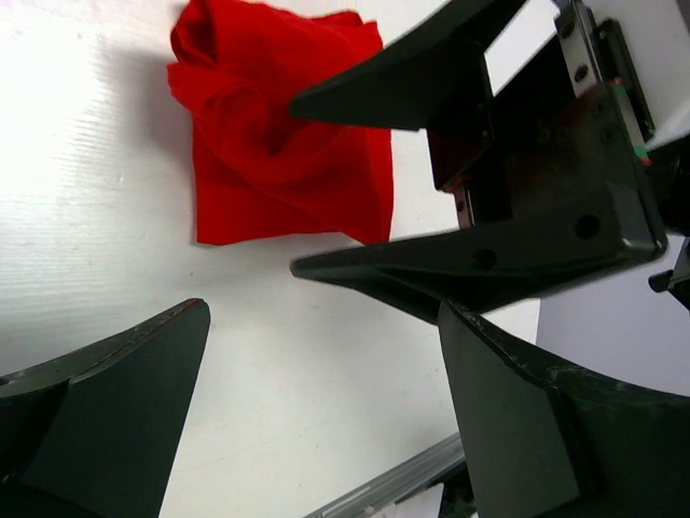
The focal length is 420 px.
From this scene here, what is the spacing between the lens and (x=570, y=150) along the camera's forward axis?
0.484ft

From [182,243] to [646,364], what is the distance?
79.2 centimetres

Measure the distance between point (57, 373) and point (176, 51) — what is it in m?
0.20

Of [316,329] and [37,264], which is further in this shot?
[316,329]

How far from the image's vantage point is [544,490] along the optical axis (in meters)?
0.07

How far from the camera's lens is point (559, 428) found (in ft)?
0.23

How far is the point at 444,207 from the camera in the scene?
1.700 ft

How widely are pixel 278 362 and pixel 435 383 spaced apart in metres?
0.26

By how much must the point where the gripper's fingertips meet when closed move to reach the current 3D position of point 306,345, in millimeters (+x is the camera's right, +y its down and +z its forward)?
(-22, 59, 239)

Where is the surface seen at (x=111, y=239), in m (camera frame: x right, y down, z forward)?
(-0.142, -0.015, 0.264)

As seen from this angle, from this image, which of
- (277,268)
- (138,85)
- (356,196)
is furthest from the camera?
(277,268)

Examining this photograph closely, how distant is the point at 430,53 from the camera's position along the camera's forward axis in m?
0.18

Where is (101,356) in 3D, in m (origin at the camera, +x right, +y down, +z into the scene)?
(-0.052, 0.021, 0.093)

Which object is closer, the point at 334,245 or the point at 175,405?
the point at 175,405

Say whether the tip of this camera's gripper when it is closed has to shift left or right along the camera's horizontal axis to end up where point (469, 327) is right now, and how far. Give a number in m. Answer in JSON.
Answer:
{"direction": "right", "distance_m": 0.042}

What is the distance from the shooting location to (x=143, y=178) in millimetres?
274

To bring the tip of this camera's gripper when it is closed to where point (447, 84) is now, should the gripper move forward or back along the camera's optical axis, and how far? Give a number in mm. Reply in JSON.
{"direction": "forward", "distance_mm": 50}

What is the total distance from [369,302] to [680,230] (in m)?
0.28

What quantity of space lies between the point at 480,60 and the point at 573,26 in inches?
1.68

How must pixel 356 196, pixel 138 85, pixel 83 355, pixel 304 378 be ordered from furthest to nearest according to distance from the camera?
pixel 304 378
pixel 356 196
pixel 138 85
pixel 83 355

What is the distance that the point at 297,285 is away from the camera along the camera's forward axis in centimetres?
37.2

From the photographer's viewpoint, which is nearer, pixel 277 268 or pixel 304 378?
pixel 277 268

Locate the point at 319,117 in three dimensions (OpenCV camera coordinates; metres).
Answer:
(-0.009, -0.074, 0.215)

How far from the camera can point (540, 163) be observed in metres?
0.16

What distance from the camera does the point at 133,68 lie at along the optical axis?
26.2 cm

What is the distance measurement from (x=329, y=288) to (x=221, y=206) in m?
0.14

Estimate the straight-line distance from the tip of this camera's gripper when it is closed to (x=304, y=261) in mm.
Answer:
33
